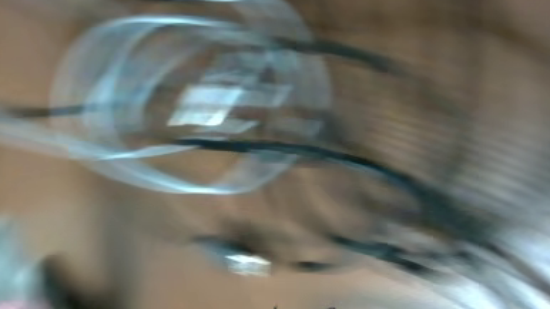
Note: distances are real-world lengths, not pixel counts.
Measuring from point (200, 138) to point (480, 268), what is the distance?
174mm

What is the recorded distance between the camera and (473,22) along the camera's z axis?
150 mm

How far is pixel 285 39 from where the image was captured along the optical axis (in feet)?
0.704

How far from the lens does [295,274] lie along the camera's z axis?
226 mm

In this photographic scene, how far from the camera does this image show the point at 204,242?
28.4 centimetres

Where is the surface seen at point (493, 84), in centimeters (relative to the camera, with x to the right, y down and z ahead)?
(7.0, -2.2, 14.7)

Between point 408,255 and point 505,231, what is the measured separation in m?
0.040

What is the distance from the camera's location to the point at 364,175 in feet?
0.620

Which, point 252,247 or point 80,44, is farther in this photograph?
point 80,44

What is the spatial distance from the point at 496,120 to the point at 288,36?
10.2cm

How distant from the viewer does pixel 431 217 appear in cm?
16.8

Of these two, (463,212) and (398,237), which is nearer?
(463,212)

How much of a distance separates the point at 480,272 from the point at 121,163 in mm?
282

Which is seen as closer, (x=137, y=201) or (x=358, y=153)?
(x=358, y=153)

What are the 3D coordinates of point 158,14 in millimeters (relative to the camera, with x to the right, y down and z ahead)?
(-71, -86, 295)

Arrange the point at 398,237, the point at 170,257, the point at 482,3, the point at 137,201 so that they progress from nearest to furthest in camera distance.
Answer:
1. the point at 482,3
2. the point at 398,237
3. the point at 170,257
4. the point at 137,201

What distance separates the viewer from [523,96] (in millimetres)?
141

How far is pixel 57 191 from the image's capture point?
0.485 metres

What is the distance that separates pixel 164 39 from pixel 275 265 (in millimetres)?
156

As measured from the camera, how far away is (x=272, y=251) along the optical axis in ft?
0.778

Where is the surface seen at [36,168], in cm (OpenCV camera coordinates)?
(-26.9, 1.7, 53.0)

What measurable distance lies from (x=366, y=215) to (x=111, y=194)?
0.848 ft

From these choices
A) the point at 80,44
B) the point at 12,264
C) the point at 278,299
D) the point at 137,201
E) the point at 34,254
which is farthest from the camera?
the point at 12,264
